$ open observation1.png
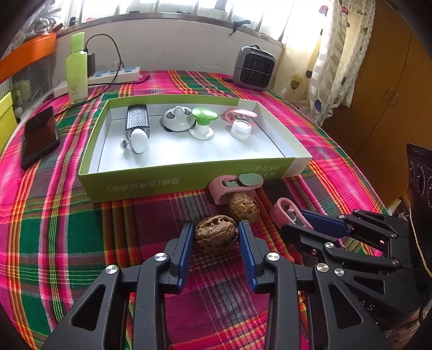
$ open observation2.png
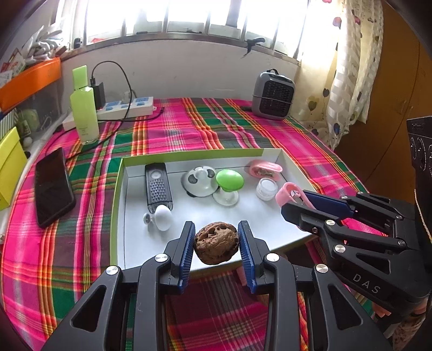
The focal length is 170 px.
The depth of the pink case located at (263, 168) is 9.1 in.
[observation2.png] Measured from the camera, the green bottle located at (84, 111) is 8.1 in away.
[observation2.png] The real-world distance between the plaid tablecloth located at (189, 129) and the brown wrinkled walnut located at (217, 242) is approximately 10.6 in.
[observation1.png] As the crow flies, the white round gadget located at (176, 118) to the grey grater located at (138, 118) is 2.0 in.
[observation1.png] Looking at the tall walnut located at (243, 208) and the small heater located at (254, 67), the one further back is the small heater.
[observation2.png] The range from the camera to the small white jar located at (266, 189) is 8.2 in.
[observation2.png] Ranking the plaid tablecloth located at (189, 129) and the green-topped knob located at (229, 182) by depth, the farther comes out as the plaid tablecloth.
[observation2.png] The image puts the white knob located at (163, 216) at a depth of 6.2 in.
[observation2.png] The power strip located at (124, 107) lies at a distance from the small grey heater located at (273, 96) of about 14.9 in.
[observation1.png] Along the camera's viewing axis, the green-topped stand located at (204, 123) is 7.7 in out.
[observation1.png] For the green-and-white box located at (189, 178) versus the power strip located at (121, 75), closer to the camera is the green-and-white box.
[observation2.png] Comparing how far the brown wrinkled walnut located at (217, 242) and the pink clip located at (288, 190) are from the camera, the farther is the pink clip.
